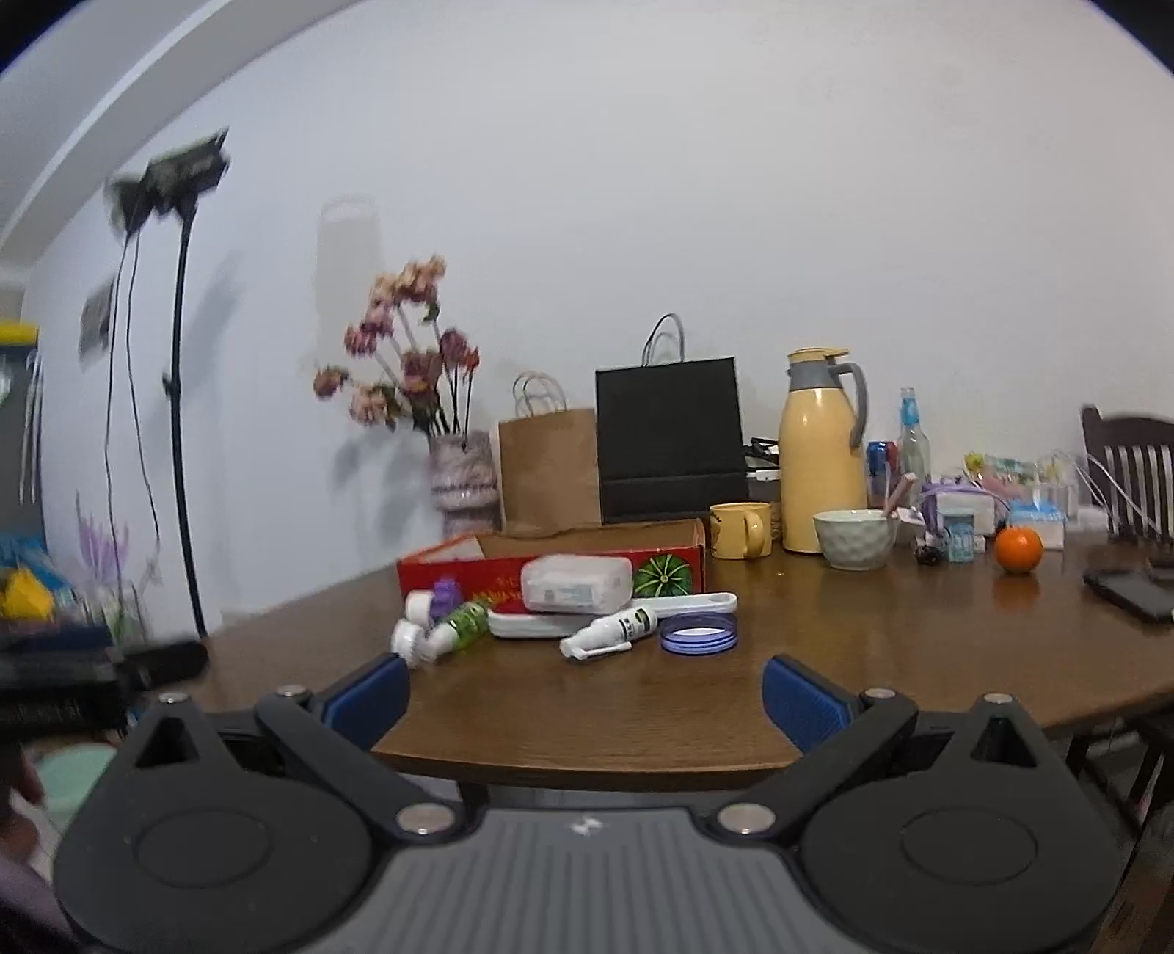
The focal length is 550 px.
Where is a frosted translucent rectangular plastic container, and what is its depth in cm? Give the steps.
Position in the image: (560, 581)
Endpoints: (521, 582), (632, 586)
Apparent span = sqrt((632 - 521)**2 + (586 - 582)**2) = 111 px
Actual span ~ 9.9 cm
Depth = focal length * actual span / apparent span = 550 * 9.9 / 111 = 49.1 cm
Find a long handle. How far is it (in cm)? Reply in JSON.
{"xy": [850, 365], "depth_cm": 70.9}
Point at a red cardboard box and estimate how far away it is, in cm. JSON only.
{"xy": [486, 564], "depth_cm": 55.6}
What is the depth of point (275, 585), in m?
1.30
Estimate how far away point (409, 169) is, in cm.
107.2
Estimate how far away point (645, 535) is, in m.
0.75
